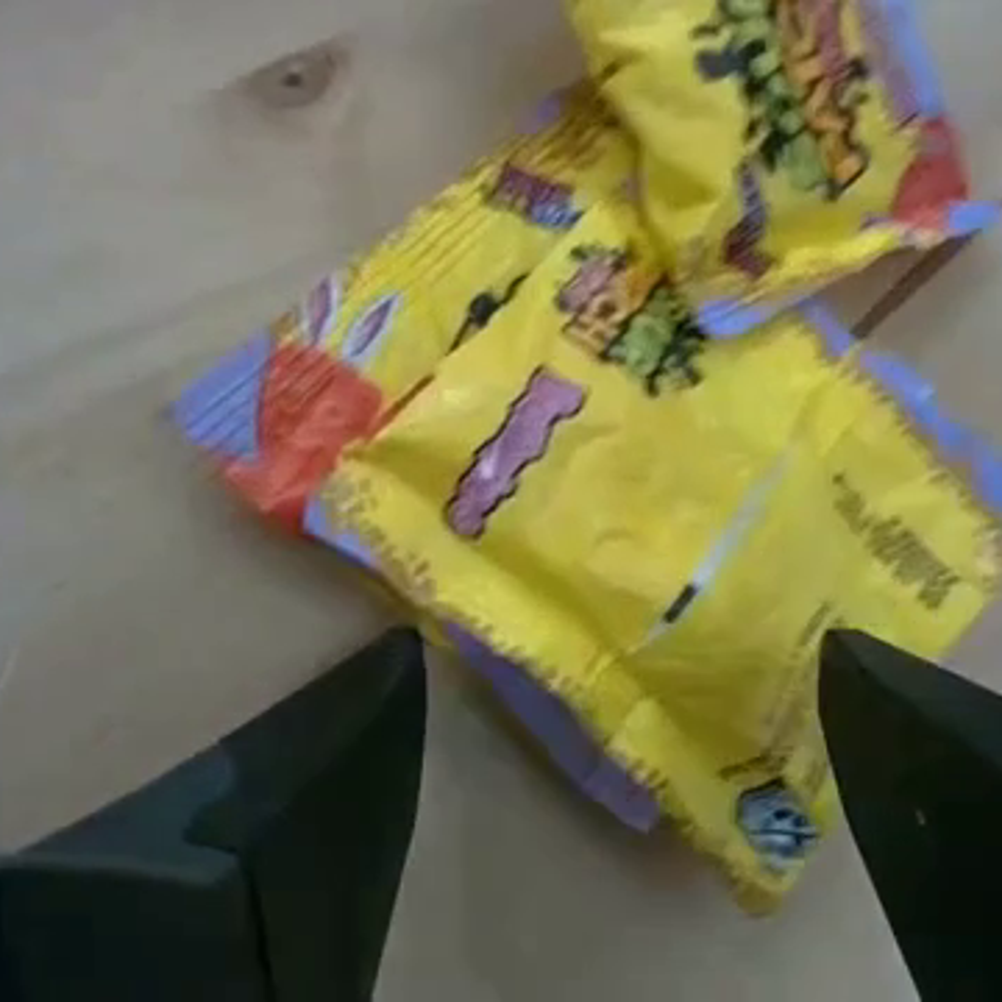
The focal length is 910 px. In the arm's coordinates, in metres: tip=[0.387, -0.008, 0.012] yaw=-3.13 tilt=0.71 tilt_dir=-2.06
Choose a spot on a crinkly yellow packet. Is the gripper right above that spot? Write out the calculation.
Crinkly yellow packet: pixel (652, 499)
Where the gripper would land: (628, 666)
Error right in the picture ≈ 0.002 m
Error up in the picture ≈ 0.021 m
Picture right, in the arm's axes = (cos(yaw), sin(yaw)) = (cos(-3.13), sin(-3.13)) = (-1.000, -0.012)
Picture up, in the arm's axes = (-sin(yaw), cos(yaw)) = (0.012, -1.000)
Move = error right · picture right + error up · picture up = 0.002 · (-1.000, -0.012) + 0.021 · (0.012, -1.000) = (-0.002, -0.021) m
Target = tip + move = (0.387, -0.008) + (-0.002, -0.021) = (0.385, -0.029) m
Length of the move = √((-0.002)² + (-0.021)²) = 0.021 m
Lined up (within 0.02 m)? 0.021 ≥ 0.02, so no
